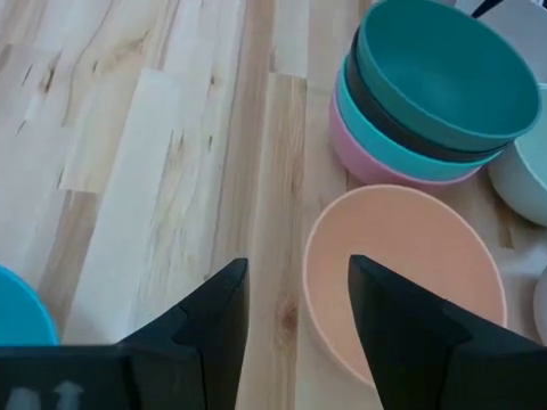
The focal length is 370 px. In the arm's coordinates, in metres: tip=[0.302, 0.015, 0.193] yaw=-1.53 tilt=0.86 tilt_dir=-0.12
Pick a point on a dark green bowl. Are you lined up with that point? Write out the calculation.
Dark green bowl: at (447, 74)
Spot straight below the gripper: (231, 355)
Gap right in the picture ~ 0.187 m
Gap up in the picture ~ 0.243 m
Picture right, in the arm's axes = (cos(yaw), sin(yaw)) = (cos(-1.53), sin(-1.53)) = (0.041, -0.999)
Picture up, in the arm's axes = (-sin(yaw), cos(yaw)) = (0.999, 0.041)
Move = gap right * picture right + gap up * picture up = 0.187 * (0.041, -0.999) + 0.243 * (0.999, 0.041) = (0.250, -0.177) m
Target = tip + move = (0.302, 0.015) + (0.250, -0.177) = (0.552, -0.162) m
Length of the move = sqrt(0.250**2 + (-0.177)**2) = 0.306 m
Lined up (within 0.02 m)? 0.306 >= 0.02, so no
